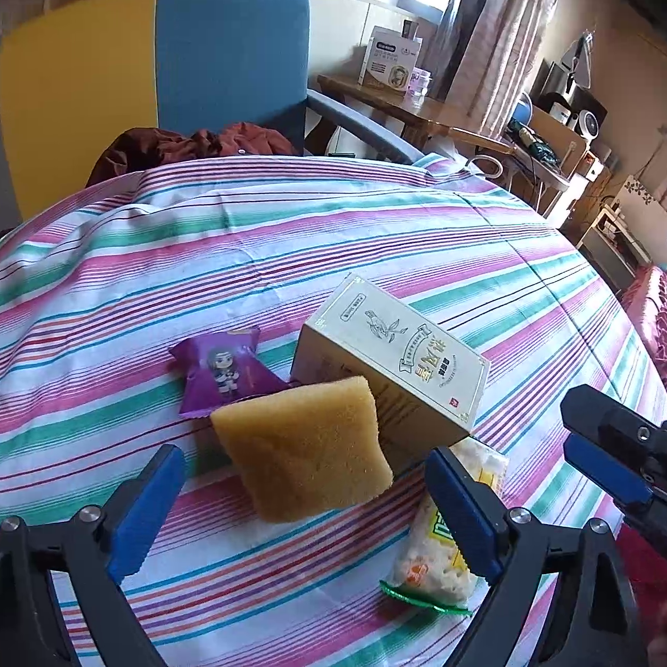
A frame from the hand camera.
**Between the yellow sponge and the purple packet, which is further from where the shot was taken?**
The purple packet.

**Ignore everything else; how wide is the yellow sponge?**
0.058 m.

